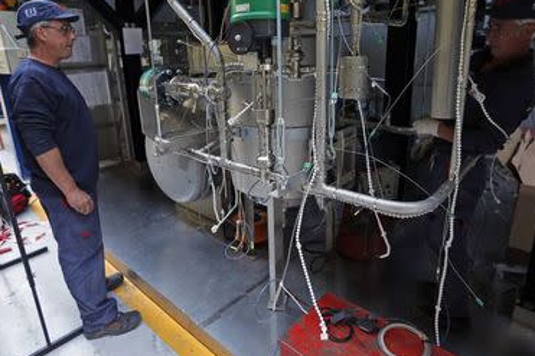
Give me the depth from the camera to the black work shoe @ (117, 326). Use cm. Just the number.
215.5
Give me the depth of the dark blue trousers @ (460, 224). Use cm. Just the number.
209.3
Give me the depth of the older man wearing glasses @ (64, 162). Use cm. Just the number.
198.4
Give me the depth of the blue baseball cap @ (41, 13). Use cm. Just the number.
191.9
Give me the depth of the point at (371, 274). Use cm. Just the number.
255.3
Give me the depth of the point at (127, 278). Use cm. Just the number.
260.3
